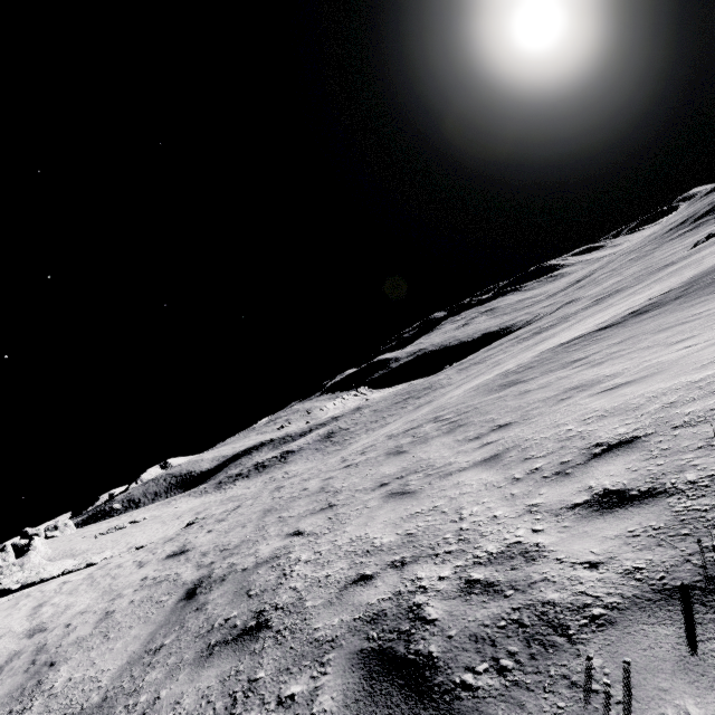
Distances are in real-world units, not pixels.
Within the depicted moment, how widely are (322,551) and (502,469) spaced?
107 inches

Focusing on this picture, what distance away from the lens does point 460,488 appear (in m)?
4.86

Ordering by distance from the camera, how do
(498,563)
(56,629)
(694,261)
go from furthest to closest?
(694,261) → (56,629) → (498,563)

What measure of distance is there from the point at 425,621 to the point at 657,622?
4.39 ft

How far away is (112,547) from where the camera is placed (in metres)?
33.1

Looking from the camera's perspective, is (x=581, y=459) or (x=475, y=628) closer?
(x=475, y=628)

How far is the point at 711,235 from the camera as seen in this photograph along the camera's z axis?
254ft

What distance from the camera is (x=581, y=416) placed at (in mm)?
5090

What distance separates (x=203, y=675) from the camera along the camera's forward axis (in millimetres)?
3422

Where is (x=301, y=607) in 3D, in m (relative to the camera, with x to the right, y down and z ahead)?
(-0.56, 2.50, 3.58)

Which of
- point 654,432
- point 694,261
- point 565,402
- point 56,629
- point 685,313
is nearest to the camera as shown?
point 654,432

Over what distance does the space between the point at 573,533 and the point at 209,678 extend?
346 centimetres

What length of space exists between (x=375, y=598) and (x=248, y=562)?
4.26m

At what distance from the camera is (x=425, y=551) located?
11.2ft

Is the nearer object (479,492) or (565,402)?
(479,492)

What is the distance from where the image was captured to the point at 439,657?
206 centimetres

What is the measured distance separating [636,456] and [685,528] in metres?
1.24

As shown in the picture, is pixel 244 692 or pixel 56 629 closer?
pixel 244 692

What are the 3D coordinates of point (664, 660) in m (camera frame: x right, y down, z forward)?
(1.23, 1.21, 1.43)

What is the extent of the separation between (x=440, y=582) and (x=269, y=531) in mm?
6379

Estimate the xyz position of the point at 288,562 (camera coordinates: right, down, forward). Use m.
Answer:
(-0.99, 2.96, 5.17)

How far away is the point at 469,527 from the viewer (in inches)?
137

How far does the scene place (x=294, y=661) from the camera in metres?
2.81
